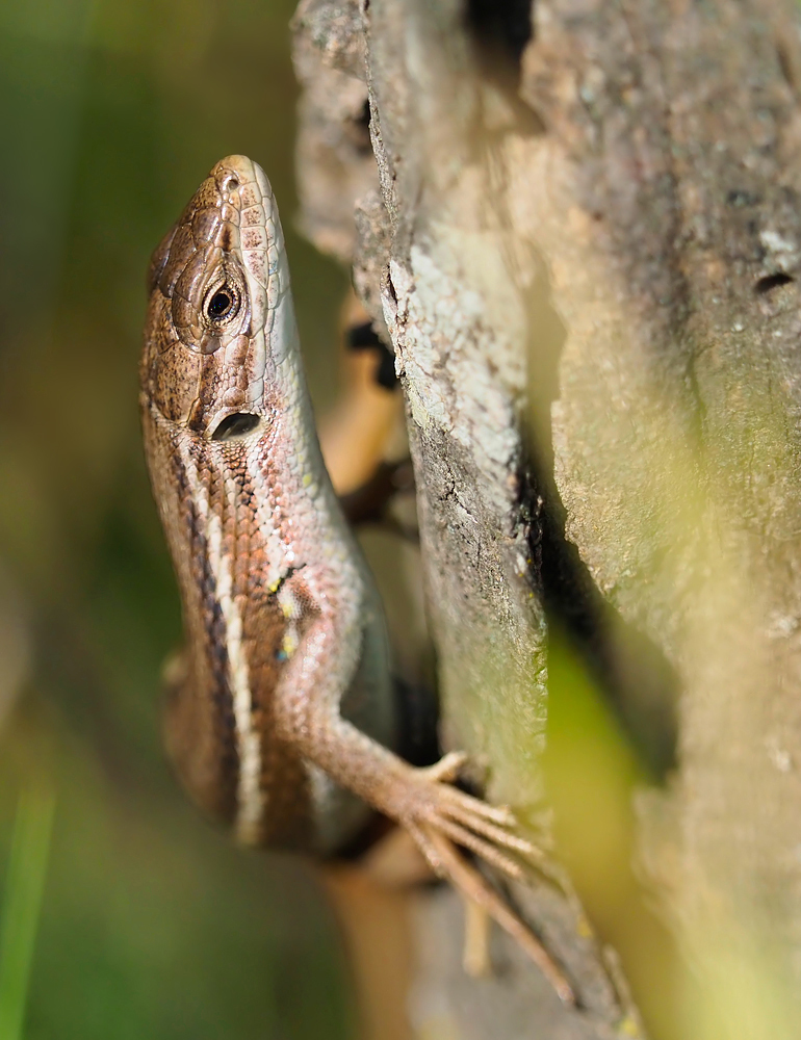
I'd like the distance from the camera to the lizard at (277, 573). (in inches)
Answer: 2.5 inches
